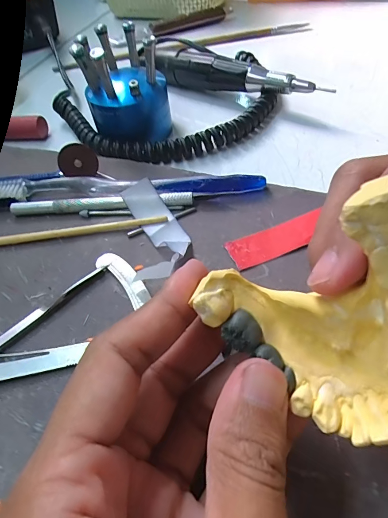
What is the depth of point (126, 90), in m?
0.22
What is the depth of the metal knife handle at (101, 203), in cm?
21.4
